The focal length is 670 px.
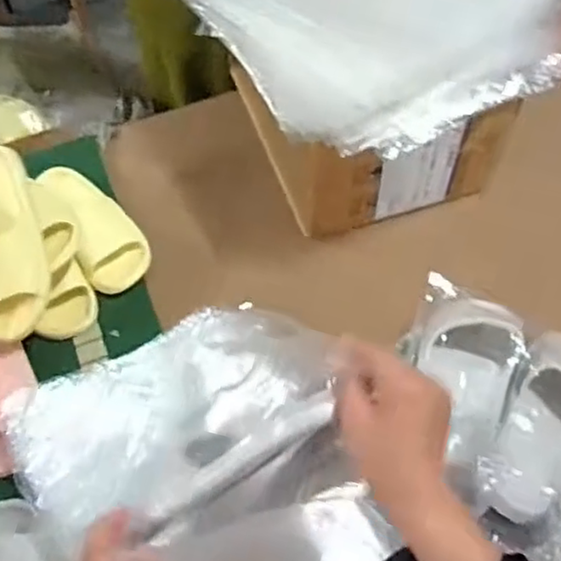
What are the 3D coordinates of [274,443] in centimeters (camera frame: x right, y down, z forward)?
(-0.5, 11.4, 46.4)

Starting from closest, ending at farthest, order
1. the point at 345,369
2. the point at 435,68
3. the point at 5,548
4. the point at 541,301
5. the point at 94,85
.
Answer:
the point at 345,369 → the point at 5,548 → the point at 435,68 → the point at 541,301 → the point at 94,85

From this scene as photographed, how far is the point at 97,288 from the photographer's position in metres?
0.90

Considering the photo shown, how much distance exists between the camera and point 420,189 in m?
0.95

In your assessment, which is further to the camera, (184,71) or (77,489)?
(184,71)

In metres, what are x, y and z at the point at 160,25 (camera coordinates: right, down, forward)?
(-0.211, -0.441, 1.198)

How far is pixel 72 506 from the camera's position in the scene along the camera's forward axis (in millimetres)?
710

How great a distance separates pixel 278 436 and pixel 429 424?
0.10 meters

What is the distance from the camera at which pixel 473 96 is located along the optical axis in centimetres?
79.1

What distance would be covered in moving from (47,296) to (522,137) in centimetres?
75.0

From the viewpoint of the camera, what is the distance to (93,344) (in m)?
0.89

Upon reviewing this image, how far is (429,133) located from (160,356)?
408 millimetres

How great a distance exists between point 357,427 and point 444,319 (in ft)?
1.34

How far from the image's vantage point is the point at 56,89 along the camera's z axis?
4.389ft

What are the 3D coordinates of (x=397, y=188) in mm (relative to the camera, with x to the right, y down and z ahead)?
(156, -122, 939)

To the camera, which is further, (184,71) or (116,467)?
(184,71)

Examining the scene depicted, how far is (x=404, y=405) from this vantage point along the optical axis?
0.42 metres

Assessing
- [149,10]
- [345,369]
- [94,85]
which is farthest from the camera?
[94,85]

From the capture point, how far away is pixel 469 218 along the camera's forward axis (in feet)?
3.67

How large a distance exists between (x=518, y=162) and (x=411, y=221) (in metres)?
0.18

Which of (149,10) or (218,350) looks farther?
(149,10)

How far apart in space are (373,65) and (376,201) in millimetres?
207

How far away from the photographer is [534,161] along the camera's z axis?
1080mm
